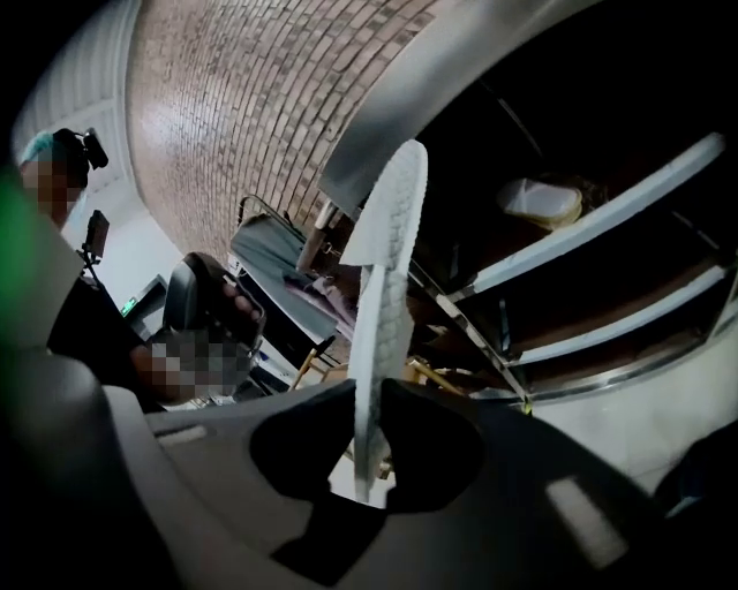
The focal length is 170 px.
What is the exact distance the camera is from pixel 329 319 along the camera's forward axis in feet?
1.861

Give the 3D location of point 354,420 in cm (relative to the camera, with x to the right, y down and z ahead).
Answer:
(-1.0, 7.4, 9.0)

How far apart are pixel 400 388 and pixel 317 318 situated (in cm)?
52.7

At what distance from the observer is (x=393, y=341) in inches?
3.90

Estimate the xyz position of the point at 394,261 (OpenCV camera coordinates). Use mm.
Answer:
(14, -21, 105)

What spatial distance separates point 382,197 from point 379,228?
26 millimetres

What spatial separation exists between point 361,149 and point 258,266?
1.781 ft

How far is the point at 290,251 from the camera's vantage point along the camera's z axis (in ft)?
2.272

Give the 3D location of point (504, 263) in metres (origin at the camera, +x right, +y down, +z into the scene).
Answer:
(0.225, -0.053, 0.251)

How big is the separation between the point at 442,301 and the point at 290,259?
606 mm

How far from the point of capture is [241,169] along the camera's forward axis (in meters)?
0.748

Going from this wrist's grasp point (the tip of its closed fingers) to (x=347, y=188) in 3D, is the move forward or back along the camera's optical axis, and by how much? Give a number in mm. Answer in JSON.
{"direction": "forward", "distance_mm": 123}

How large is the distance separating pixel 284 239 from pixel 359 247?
742 millimetres

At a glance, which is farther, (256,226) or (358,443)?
(256,226)

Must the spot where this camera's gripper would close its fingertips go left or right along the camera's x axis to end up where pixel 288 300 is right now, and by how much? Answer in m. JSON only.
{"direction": "left", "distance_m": 0.279}

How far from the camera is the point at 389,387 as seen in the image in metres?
0.089

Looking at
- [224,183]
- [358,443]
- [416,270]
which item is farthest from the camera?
[224,183]

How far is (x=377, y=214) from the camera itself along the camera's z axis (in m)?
0.114

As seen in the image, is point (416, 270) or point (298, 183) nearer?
point (416, 270)

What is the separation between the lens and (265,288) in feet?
1.876

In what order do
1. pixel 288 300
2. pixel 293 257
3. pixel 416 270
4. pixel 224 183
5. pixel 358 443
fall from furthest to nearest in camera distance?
pixel 224 183
pixel 293 257
pixel 288 300
pixel 416 270
pixel 358 443

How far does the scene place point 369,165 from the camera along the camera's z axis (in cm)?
19.6

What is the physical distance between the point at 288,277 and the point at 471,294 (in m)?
0.586

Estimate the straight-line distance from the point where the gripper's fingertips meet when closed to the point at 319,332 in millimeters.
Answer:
526

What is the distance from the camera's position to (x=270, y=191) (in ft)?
2.642

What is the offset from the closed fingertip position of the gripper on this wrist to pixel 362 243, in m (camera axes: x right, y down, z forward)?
(0.001, -0.088, 0.010)

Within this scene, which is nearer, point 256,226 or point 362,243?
point 362,243
